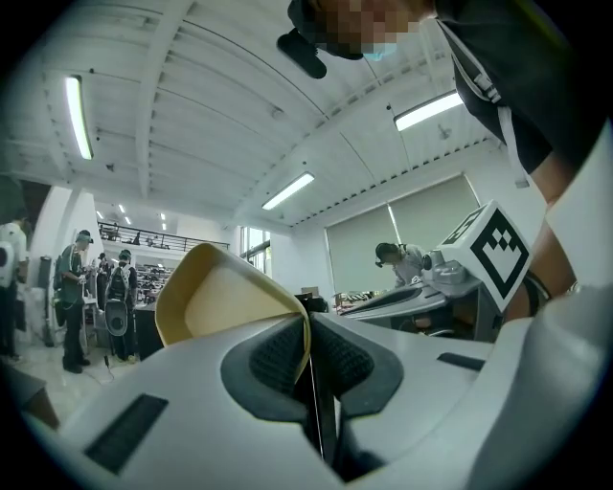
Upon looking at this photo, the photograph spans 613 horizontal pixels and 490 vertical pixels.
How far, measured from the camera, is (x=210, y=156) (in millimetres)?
2095

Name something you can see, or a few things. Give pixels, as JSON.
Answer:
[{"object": "thin tan wall", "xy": [231, 298]}]

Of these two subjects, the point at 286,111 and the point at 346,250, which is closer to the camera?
the point at 286,111

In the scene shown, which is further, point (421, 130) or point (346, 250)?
point (346, 250)

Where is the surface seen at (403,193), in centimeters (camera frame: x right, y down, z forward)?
(256.1, -131.4, 327.9)

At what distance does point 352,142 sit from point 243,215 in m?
3.569

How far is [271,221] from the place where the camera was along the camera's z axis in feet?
16.357

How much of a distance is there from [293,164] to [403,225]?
3.193m

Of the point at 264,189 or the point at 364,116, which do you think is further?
the point at 264,189

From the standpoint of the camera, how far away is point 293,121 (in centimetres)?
182.7

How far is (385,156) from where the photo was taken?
106.93 inches

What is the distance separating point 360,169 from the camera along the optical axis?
3.115 meters

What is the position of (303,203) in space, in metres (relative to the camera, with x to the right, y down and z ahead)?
(-0.094, -1.217, 4.267)

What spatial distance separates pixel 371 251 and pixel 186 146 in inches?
190.36

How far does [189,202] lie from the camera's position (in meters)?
3.067

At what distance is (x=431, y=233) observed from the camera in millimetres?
3088

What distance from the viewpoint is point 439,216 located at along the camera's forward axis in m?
2.955

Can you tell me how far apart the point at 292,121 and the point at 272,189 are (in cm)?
176.7
